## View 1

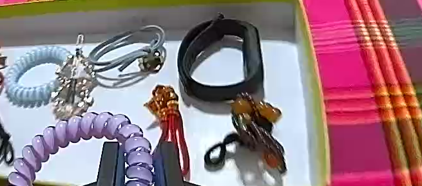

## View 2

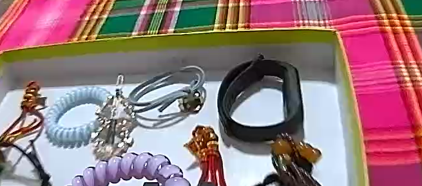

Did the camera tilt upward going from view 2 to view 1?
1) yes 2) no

2

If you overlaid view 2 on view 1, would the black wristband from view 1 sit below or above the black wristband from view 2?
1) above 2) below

1

